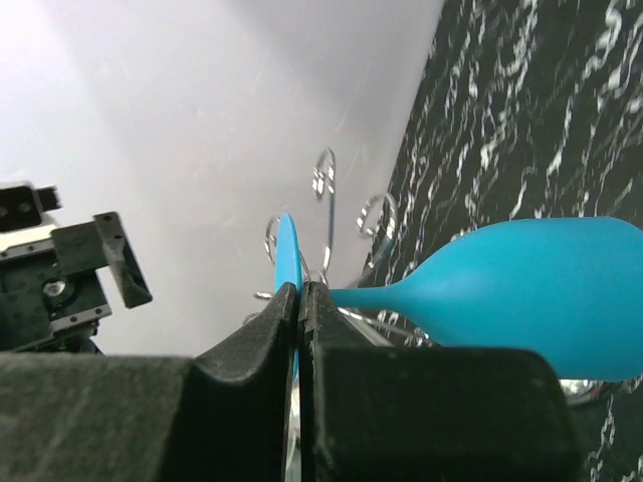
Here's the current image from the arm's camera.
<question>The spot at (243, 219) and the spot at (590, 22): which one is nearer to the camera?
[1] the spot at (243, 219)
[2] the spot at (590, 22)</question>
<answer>2</answer>
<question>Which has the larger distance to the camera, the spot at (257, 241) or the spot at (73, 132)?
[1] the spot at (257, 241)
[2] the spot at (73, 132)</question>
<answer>1</answer>
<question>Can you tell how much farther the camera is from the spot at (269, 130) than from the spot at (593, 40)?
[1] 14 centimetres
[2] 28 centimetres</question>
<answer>2</answer>
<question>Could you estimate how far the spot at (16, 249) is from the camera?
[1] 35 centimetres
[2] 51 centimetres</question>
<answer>1</answer>
